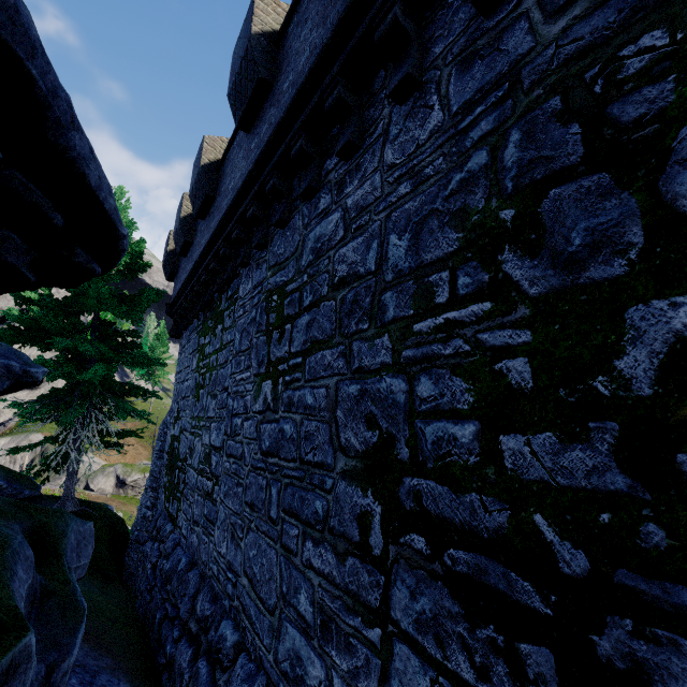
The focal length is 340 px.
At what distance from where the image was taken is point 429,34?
3.44 m

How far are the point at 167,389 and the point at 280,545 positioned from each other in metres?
83.6

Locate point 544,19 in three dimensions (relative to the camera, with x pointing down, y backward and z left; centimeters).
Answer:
(-226, -240, -140)

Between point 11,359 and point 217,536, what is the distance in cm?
448

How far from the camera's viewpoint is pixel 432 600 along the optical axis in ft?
8.03

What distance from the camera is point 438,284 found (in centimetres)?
285

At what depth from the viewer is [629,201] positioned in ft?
5.96

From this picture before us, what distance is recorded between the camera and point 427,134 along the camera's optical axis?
3.24 m

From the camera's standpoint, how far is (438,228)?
116 inches

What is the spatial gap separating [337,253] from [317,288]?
57cm

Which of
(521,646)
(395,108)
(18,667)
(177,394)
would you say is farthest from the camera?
(177,394)

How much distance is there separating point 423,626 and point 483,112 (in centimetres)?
392

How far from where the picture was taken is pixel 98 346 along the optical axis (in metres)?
12.2

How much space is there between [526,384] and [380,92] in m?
3.81

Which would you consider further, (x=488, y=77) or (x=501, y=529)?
(x=488, y=77)

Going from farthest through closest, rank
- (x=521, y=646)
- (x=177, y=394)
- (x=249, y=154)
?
1. (x=177, y=394)
2. (x=249, y=154)
3. (x=521, y=646)

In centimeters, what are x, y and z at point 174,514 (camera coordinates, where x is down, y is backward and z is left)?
(500, -1004, 494)

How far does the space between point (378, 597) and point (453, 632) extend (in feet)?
2.54

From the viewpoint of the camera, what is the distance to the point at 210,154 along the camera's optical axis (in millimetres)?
9484

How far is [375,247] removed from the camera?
368 centimetres

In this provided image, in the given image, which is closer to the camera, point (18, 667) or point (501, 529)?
point (501, 529)

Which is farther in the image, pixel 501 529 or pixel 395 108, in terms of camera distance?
pixel 395 108

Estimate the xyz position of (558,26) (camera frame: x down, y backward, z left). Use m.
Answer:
(-2.12, -2.30, -1.44)
